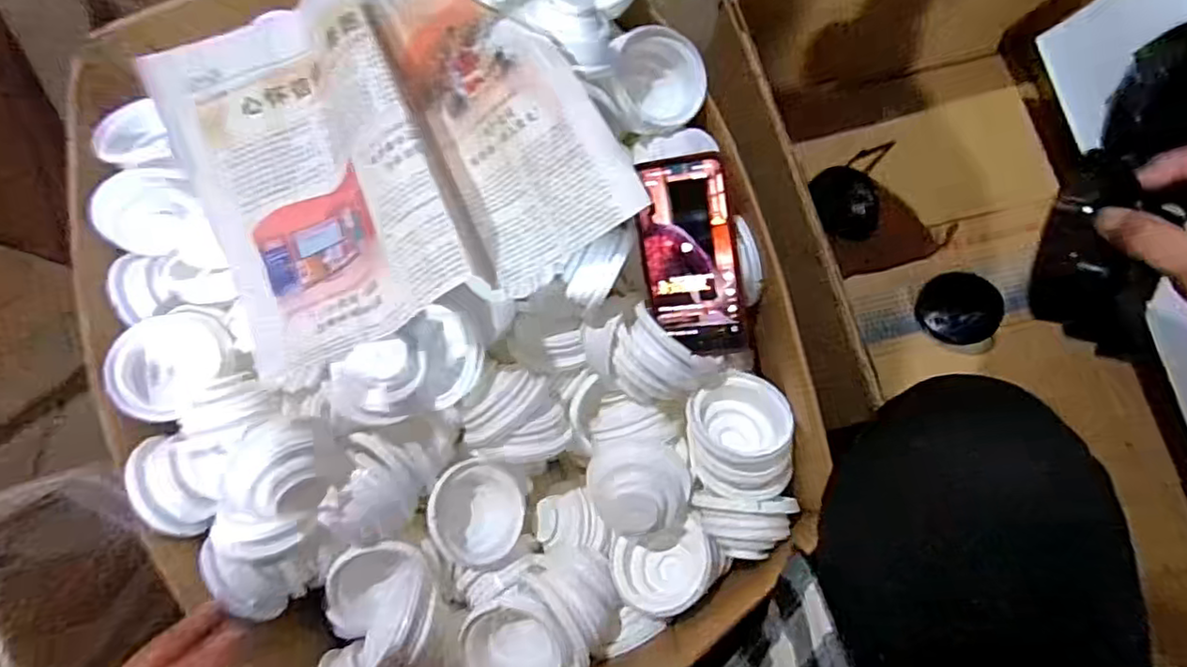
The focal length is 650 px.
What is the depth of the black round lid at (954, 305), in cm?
79.6
